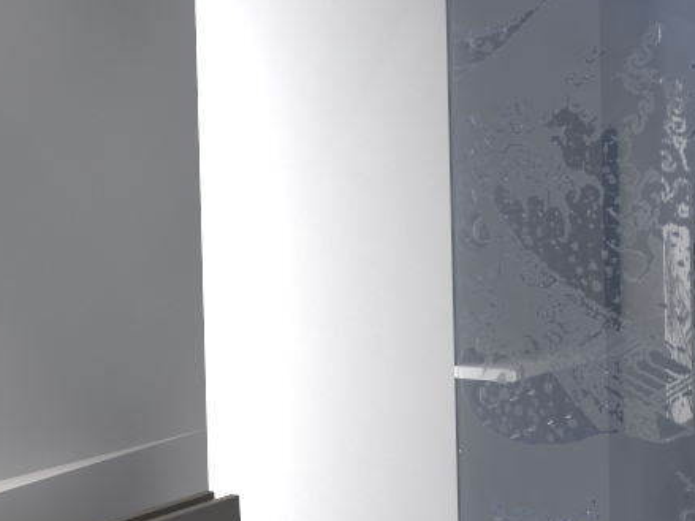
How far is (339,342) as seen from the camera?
152 inches

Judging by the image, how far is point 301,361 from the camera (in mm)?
3931

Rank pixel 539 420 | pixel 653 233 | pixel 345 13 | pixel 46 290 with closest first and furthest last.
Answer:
pixel 46 290 < pixel 653 233 < pixel 539 420 < pixel 345 13

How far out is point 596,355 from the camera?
3378 millimetres

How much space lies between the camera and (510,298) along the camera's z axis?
11.5ft

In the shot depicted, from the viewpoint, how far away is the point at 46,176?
2.50 m

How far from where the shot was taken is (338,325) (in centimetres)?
385

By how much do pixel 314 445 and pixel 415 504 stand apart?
0.35 meters

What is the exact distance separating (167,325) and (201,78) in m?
1.47

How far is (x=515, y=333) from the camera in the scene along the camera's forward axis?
350 centimetres

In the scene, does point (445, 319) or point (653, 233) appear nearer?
point (653, 233)

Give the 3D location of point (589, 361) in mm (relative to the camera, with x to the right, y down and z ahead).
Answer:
(586, 245, 3388)

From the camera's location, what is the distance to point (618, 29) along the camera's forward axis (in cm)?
328

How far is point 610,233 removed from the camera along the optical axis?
3334 millimetres

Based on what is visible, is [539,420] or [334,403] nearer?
[539,420]

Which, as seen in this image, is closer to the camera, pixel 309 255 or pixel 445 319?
pixel 445 319

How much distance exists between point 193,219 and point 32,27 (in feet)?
1.76

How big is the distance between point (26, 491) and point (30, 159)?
22.4 inches

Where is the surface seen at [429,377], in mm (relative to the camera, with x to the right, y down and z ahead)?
(216, 306, 3688)

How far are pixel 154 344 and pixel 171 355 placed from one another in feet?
0.18

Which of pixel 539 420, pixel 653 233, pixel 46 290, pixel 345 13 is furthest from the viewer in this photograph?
pixel 345 13

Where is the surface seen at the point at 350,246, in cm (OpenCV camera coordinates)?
(1, -4, 381)

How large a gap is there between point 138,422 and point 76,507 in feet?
0.79
